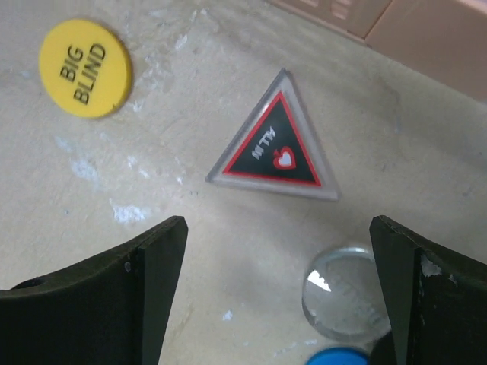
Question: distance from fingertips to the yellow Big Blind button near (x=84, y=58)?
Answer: 135mm

